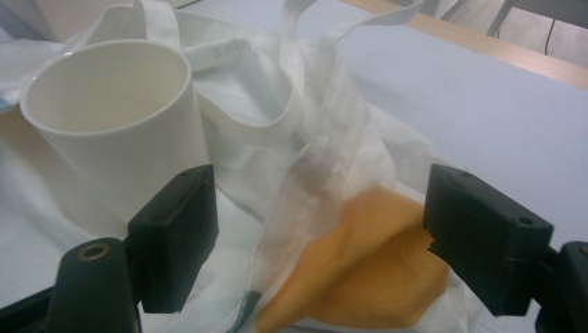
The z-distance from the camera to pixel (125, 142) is 4.9in.
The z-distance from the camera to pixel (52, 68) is 5.6in.
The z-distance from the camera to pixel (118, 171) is 5.4in.
